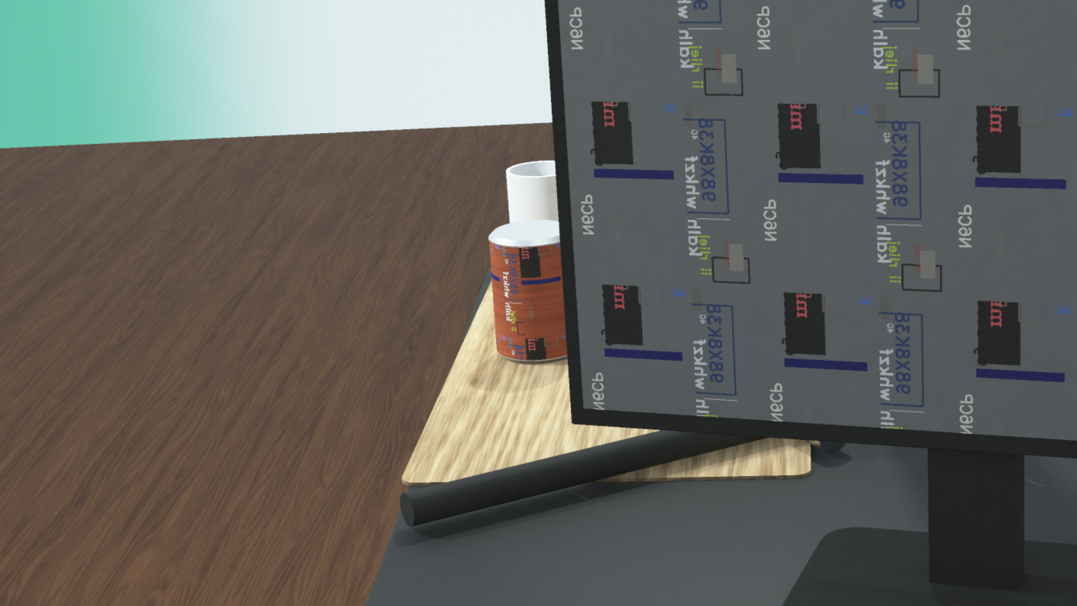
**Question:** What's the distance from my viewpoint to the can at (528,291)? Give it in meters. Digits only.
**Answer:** 1.79

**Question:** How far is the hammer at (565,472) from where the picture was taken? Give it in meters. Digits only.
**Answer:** 1.52

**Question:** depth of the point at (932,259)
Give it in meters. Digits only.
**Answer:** 1.26

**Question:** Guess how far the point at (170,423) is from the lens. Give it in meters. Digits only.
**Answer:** 4.04

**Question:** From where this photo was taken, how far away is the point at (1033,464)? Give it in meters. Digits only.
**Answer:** 1.53

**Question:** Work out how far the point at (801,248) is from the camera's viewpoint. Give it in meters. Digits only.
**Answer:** 1.28

